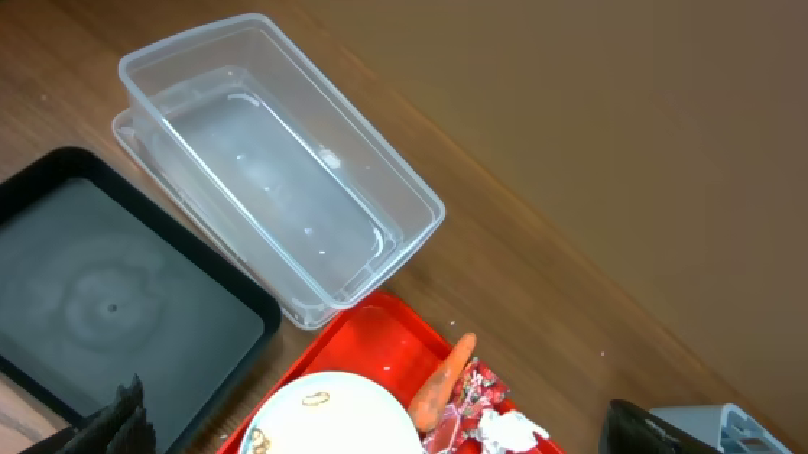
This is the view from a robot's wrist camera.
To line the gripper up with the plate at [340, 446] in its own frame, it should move 3.6 cm left and 29.5 cm down.
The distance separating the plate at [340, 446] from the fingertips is 39.6 cm.
